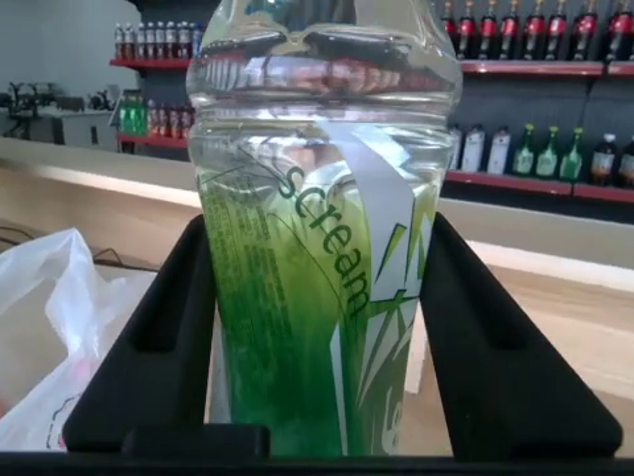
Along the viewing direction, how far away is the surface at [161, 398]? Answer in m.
0.07

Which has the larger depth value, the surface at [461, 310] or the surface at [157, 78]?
surface at [157, 78]

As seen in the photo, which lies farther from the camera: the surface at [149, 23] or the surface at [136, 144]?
surface at [136, 144]

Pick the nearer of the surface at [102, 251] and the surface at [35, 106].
surface at [102, 251]

